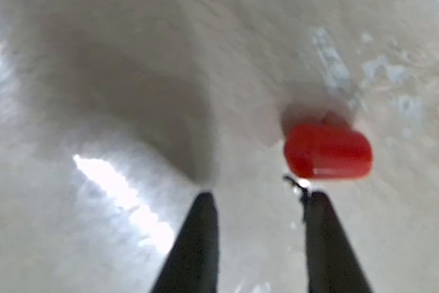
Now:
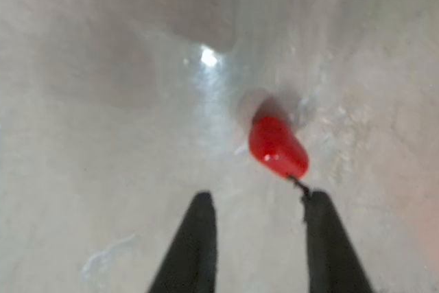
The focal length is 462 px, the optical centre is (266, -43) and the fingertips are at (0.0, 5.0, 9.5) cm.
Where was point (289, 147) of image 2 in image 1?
[336, 145]
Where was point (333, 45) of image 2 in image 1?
[310, 17]
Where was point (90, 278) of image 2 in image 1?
out of view
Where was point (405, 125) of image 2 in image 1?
out of view
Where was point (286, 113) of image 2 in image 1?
[323, 108]
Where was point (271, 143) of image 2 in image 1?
[301, 156]
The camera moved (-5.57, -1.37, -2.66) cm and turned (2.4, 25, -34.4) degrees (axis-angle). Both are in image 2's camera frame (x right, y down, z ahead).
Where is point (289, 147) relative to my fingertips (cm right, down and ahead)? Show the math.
Match in image 1: (336, 145)
Lens distortion: small
Without the rotation = (336, 145) rotated by (-2.4, -25, 34.4) degrees = (1, 128)
Parallax in x = 1 - 289 = -288 px
Pixels from centre = 1 - 266 = -265 px
Depth = (focal length * move right - pixels from centre * move ahead) / parallax = (462 * (-5.57) - (-265) * (-2.66)) / (-288) = (-2573.34 - 704.9) / (-288) = -3278.24 / (-288) = 11.4 cm
Right of the camera ~ 0.6 cm
Down from the camera ~ 4.4 cm
Offset = (right, down, depth) - fingertips = (0.6, 4.4, 11.4) - (0.0, 5.0, 9.5) = (0.6, -0.6, 1.9) cm
Between the fingers? no
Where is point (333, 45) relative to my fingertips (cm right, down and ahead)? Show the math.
Match in image 1: (310, 17)
Lens distortion: small
Without the rotation = (310, 17) rotated by (-2.4, -25, 34.4) degrees = (61, -6)
Parallax in x = 61 - 333 = -272 px
Pixels from centre = 61 - 266 = -205 px
Depth = (focal length * move right - pixels from centre * move ahead) / parallax = (462 * (-5.57) - (-205) * (-2.66)) / (-272) = (-2573.34 - 545.3) / (-272) = -3118.64 / (-272) = 11.5 cm
Right of the camera = (x - centre x) * depth / focal length = (333 - 266) * 11.5 / 462 = 1.7 cm
Down from the camera = (y - centre y) * depth / focal length = (45 - (-43)) * 11.5 / 462 = 2.2 cm
Offset = (right, down, depth) - fingertips = (1.7, 2.2, 11.5) - (0.0, 5.0, 9.5) = (1.7, -2.8, 2.0) cm
Between the fingers? no
